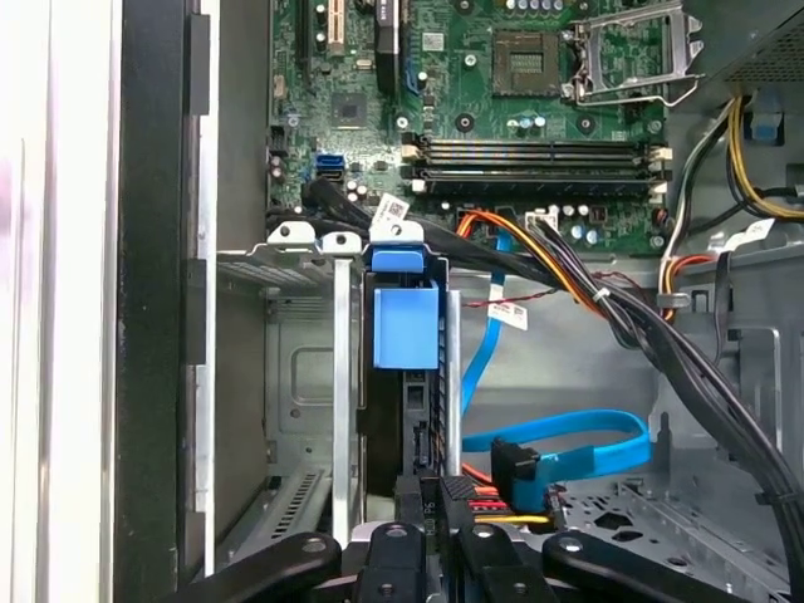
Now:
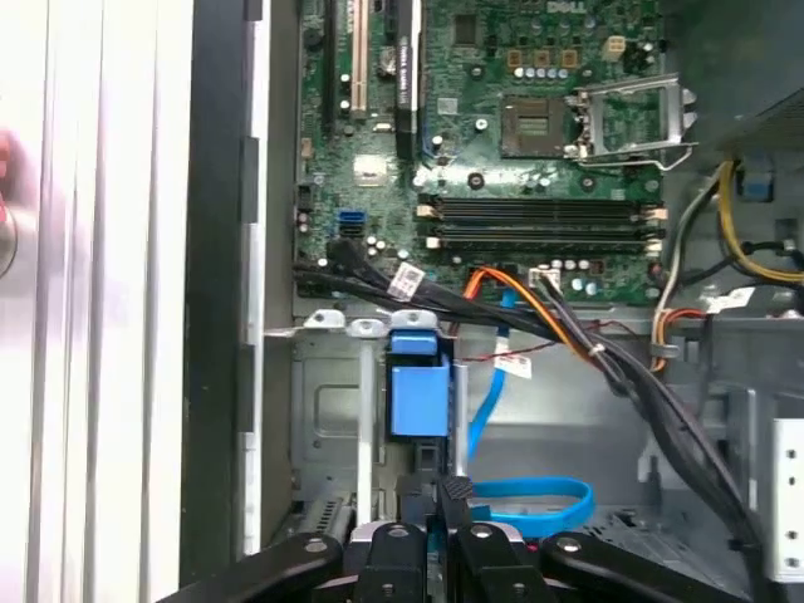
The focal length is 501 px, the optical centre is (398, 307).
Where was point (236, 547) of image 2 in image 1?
[185, 502]
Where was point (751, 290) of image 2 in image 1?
[771, 222]
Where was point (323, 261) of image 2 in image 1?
[298, 209]
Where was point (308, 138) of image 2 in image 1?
[281, 76]
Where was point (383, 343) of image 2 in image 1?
[361, 263]
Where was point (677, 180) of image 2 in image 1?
[681, 123]
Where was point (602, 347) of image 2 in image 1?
[607, 292]
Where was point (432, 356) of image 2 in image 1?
[420, 276]
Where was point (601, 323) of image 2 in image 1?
[603, 274]
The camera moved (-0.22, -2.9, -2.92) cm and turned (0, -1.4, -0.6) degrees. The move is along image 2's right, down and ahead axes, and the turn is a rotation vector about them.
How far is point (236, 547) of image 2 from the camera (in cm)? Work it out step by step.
Same point in image 1: (185, 502)
Lens distortion: small
Without the rotation = (185, 502) rotated by (0, 1.4, 0.6) degrees = (197, 498)
Shift in y = 498 − 547 = -49 px
Pixels from centre = 498 − 307 = 191 px
Depth = (focal length × move down − pixels from centre × move ahead) ÷ shift = (501 × (-2.9) − 191 × (-2.92)) ÷ (-49) = (-1452.9 − (-557.72)) ÷ (-49) = -895.18 ÷ (-49) = 18.3 cm
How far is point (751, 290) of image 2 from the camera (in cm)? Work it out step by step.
Same point in image 1: (771, 222)
Lens distortion: small
Without the rotation = (771, 222) rotated by (0, 1.4, 0.6) degrees = (791, 224)
Shift in y = 224 − 290 = -66 px
Pixels from centre = 224 − 307 = -83 px
Depth = (focal length × move down − pixels from centre × move ahead) ÷ shift = (501 × (-2.9) − (-83) × (-2.92)) ÷ (-66) = (-1452.9 − 242.36) ÷ (-66) = -1695.26 ÷ (-66) = 25.7 cm
